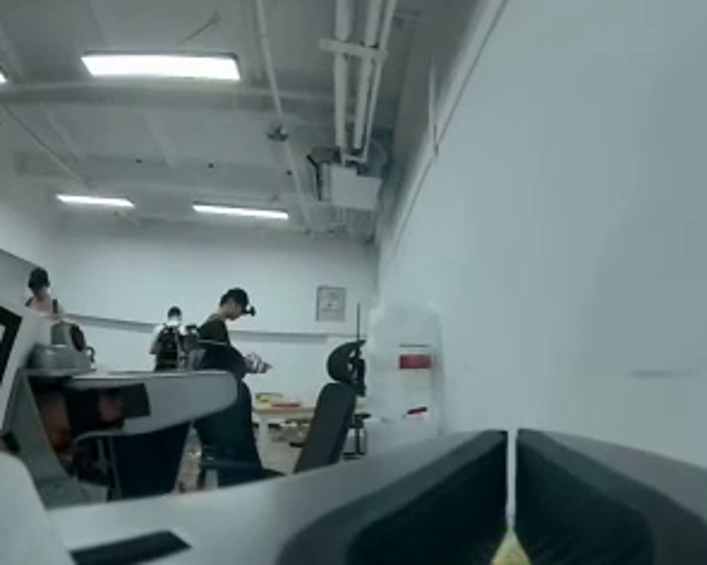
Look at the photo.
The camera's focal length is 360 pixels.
**Question:** Estimate how far from the lens the surface at (305, 154) is.
**Answer:** around 13ft

**Question:** Check whether the distance from the camera to the surface at (317, 259) is below 40ft. Return a boolean.
**Answer:** true

**Question:** Depth reading at the surface at (446, 15)?
**Answer:** around 6ft

**Question:** If I drew a straight line from the surface at (442, 197) to the surface at (545, 75), how long would it be?
**Answer:** around 3ft

**Question:** Please estimate how far the surface at (228, 381) lies from the surface at (446, 15).
**Answer:** around 7ft

**Question:** What's the camera depth reading for the surface at (442, 197)?
**Answer:** around 5ft

**Question:** Compare the surface at (545, 75) with the surface at (228, 381): which one is closer to the camera?
**Answer:** the surface at (228, 381)

**Question:** Tell me if the surface at (461, 240) is beyond 9.4ft from the camera. Return a boolean.
**Answer:** false

